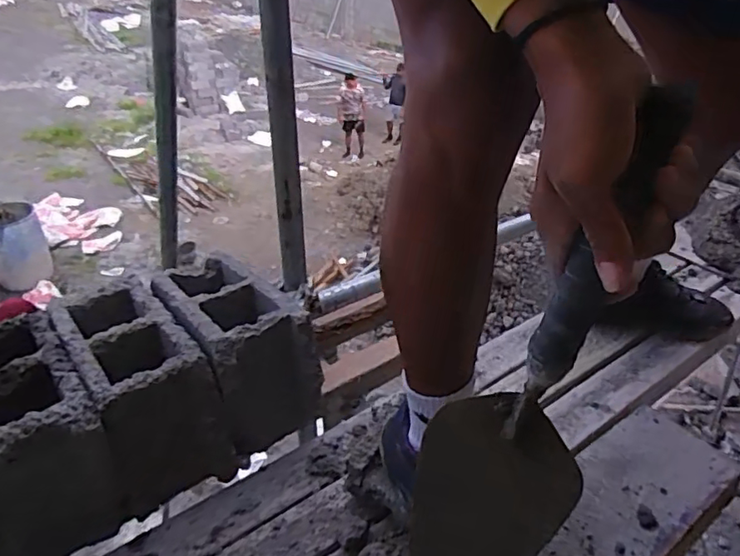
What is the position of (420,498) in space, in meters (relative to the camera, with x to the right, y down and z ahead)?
(0.035, 0.139, 0.376)

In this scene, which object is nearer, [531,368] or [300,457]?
[531,368]

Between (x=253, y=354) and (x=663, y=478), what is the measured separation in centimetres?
54.9

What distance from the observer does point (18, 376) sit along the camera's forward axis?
74.3 cm

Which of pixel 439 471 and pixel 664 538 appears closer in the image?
pixel 439 471

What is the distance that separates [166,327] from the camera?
0.79m

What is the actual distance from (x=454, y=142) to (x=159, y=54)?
3.154 feet

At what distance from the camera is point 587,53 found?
0.886 feet

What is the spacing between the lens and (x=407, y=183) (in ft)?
1.39

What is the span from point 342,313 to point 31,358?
0.51m

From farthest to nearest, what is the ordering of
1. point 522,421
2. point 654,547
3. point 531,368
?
point 654,547 → point 522,421 → point 531,368

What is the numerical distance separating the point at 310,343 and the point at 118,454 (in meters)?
0.24

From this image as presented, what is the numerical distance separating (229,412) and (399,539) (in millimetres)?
256

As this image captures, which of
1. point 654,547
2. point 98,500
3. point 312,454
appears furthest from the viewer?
point 312,454

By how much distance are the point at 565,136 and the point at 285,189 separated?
0.81 metres

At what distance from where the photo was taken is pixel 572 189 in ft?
0.90

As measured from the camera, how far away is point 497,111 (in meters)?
0.37

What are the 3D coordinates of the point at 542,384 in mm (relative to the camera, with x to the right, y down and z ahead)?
(101, 60, 325)

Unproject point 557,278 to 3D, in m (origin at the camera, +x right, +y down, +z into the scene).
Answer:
(0.110, 0.000, 0.319)

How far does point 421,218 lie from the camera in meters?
0.43

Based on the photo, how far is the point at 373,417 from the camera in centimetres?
85.9

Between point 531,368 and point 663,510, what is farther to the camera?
point 663,510

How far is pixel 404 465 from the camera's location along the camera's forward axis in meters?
0.64
